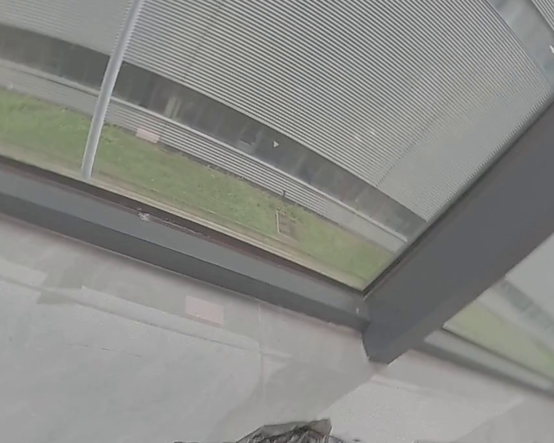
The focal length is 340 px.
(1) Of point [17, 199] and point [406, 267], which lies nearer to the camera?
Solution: Going with point [17, 199].
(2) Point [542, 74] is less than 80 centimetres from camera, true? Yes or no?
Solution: Yes.
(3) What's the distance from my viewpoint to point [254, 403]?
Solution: The depth is 46.2 centimetres.
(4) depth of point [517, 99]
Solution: 52.5 centimetres, roughly.
